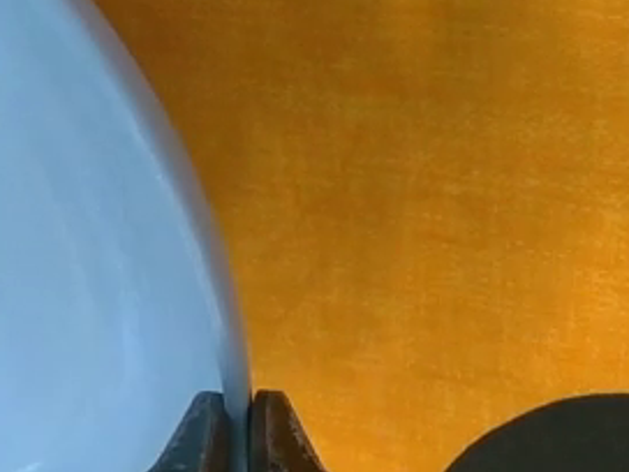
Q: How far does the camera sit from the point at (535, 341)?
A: Maybe 0.202 meters.
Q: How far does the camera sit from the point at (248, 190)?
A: Maybe 0.205 meters.
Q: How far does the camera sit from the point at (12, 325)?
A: Maybe 0.183 meters.
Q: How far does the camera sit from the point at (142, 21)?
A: Maybe 0.191 meters.
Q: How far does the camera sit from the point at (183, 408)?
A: Maybe 0.165 meters.
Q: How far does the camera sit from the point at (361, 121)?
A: Maybe 0.187 meters.
